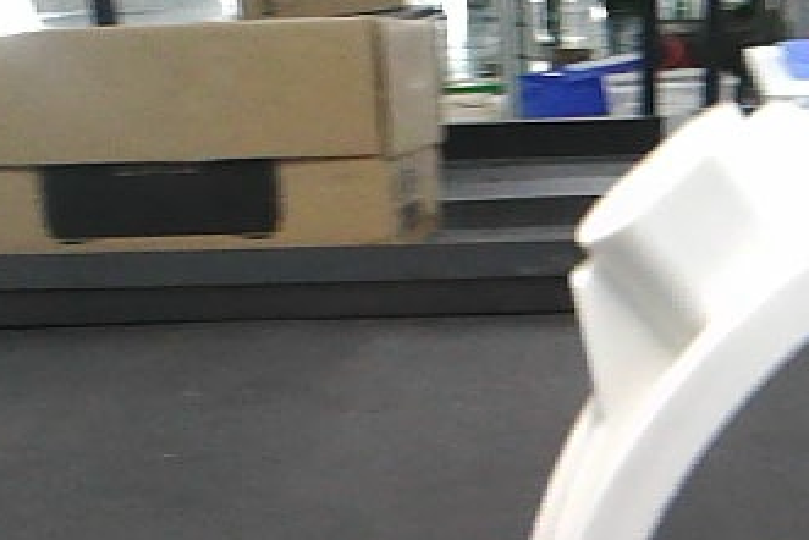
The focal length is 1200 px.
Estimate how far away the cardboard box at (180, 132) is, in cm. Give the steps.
Actual span ≈ 22.4 cm
Edges: (177, 26), (184, 248)
Apparent span = √((184 − 177)² + (248 − 26)²) = 222 px
Distance from the camera = focal length × actual span / apparent span = 1200 × 22.4 / 222 = 121.1 cm
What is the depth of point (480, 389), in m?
1.039
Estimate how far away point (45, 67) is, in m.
1.168
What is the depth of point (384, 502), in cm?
87.0
